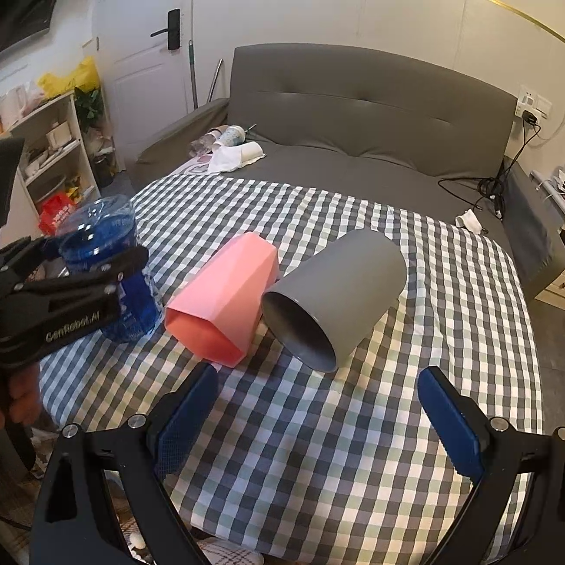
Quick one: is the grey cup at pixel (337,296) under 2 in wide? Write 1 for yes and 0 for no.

0

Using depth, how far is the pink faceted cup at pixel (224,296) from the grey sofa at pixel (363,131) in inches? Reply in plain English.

Looks like 37.9 in.

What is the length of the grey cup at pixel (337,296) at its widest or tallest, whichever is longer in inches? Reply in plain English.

Roughly 4.5 in at its longest.

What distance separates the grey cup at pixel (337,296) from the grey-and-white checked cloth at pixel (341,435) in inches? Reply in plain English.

That's roughly 3.8 in.

